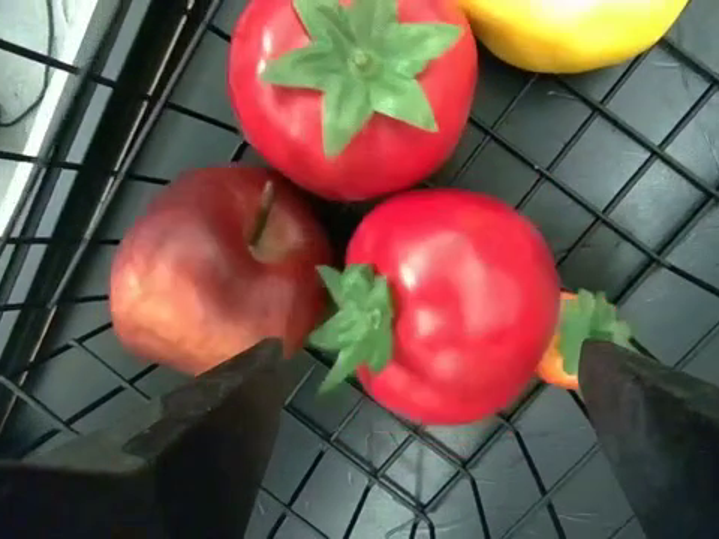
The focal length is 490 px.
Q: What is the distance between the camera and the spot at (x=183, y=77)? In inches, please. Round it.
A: approximately 8 inches
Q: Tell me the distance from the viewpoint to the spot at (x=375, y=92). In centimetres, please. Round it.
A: approximately 12 centimetres
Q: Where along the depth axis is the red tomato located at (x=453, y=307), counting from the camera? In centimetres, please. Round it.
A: approximately 12 centimetres
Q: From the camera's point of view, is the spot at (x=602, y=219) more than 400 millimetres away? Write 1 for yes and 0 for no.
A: 0
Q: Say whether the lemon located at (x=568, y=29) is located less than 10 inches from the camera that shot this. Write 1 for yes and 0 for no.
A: 1
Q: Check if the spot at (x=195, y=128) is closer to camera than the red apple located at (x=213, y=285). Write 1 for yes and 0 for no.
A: 0
